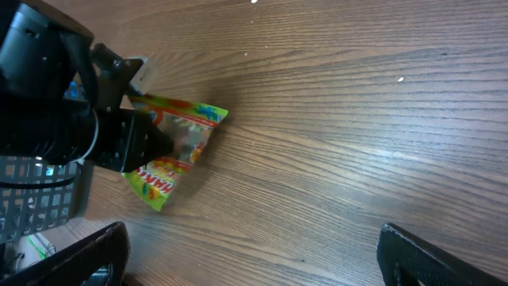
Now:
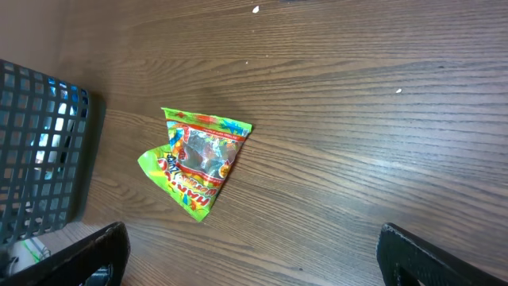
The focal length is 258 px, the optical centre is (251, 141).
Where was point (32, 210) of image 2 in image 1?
[35, 206]
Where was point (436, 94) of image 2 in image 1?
[438, 82]
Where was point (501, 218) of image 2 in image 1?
[504, 207]
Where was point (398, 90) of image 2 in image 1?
[400, 79]
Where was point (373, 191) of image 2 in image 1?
[375, 182]
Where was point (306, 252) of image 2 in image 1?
[308, 243]
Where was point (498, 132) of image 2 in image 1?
[503, 119]
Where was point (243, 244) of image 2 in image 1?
[245, 236]
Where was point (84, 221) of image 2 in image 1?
[87, 216]
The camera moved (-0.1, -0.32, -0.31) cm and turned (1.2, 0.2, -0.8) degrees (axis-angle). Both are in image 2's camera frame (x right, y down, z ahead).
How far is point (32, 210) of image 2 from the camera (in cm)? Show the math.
Same point in image 1: (35, 206)
Lens distortion: small
With the camera's turn undone = (35, 206) rotated by (-1.2, -0.2, 0.8) degrees = (31, 209)
Shift in x = 31 - 32 = -1 px, too small to triangulate
Estimated depth ≈ 56.0 cm
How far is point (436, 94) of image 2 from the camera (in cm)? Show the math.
Same point in image 1: (438, 82)
Lens distortion: small
With the camera's turn undone = (438, 82) rotated by (-1.2, -0.2, 0.8) degrees = (437, 90)
Shift in y = 90 - 94 = -4 px, too small to triangulate
Estimated depth ≈ 28.1 cm
